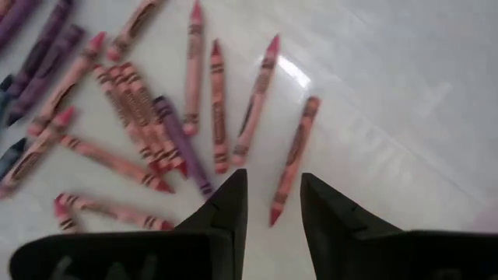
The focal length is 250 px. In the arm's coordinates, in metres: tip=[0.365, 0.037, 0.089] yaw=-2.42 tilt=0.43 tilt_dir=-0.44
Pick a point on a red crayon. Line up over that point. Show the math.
Red crayon: at (290, 159)
Spot straight below the gripper: (284, 171)
Offset right in the picture ~ 0.005 m
Offset up in the picture ~ 0.009 m
Picture right, in the arm's axes = (cos(yaw), sin(yaw)) = (cos(-2.42), sin(-2.42)) = (-0.751, -0.661)
Picture up, in the arm's axes = (-sin(yaw), cos(yaw)) = (0.661, -0.751)
Move = offset right * picture right + offset up * picture up = 0.005 * (-0.751, -0.661) + 0.009 * (0.661, -0.751) = (0.002, -0.010) m
Target = tip + move = (0.365, 0.037) + (0.002, -0.010) = (0.367, 0.027) m
Distance to move = sqrt(0.002**2 + (-0.010)**2) = 0.010 m
Lined up already (within 0.02 m)? 0.010 < 0.02, so yes
